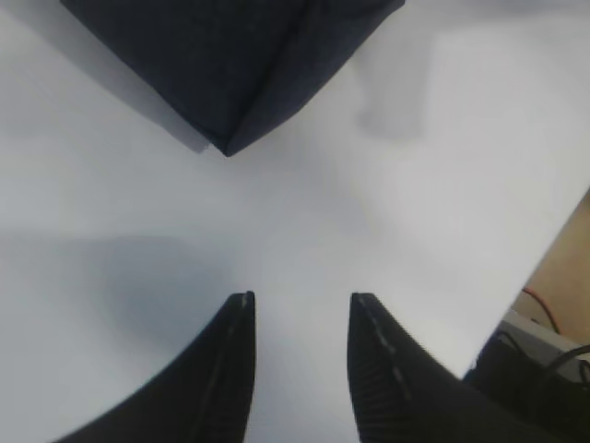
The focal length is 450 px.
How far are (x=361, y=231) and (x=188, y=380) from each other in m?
0.145

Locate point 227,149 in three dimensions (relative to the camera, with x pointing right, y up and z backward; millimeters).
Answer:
(-25, 21, -164)

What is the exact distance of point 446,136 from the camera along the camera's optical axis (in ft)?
0.746

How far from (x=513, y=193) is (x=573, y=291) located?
3.131ft

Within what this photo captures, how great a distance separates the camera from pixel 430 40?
0.234m

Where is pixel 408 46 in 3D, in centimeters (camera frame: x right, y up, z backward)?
(5.8, 8.1, -23.1)

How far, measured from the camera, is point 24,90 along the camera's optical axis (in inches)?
7.77

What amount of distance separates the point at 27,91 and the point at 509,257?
234 mm

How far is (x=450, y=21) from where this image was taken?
0.780 feet

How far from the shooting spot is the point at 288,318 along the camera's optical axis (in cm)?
20.1

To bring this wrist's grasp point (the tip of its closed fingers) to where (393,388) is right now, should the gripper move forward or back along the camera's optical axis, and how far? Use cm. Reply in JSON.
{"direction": "back", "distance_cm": 4.4}

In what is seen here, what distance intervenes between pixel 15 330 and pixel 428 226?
0.602ft

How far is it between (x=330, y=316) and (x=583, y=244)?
1049 millimetres

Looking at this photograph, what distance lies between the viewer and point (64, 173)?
195 mm

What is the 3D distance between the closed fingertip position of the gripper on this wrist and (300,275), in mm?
84

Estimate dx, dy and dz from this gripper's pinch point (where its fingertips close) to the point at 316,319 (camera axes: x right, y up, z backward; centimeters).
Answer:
(0.7, -1.9, -8.2)

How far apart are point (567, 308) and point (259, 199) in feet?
3.377

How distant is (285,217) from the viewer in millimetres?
207

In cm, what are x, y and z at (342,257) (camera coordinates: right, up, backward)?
(2.2, -2.3, -20.9)

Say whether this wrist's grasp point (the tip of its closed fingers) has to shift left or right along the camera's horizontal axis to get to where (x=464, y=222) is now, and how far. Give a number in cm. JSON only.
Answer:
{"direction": "right", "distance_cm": 8.0}

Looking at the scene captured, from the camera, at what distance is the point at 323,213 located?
0.210m

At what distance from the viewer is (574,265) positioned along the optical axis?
1.026 m
